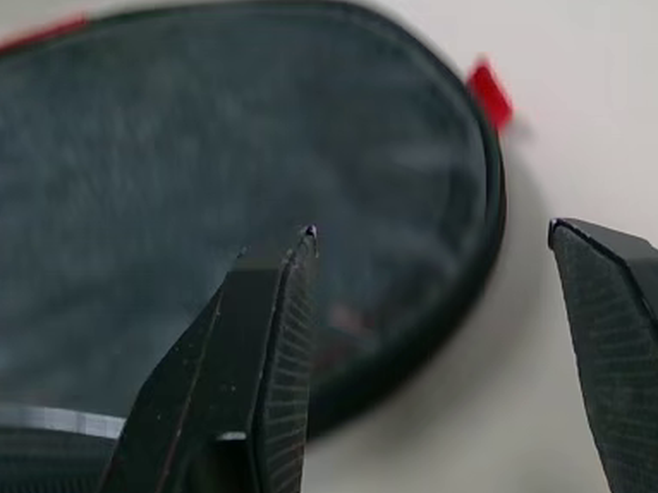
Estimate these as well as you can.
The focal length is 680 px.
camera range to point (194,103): 221mm
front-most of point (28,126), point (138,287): point (138,287)
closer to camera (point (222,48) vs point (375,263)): point (375,263)
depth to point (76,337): 179mm
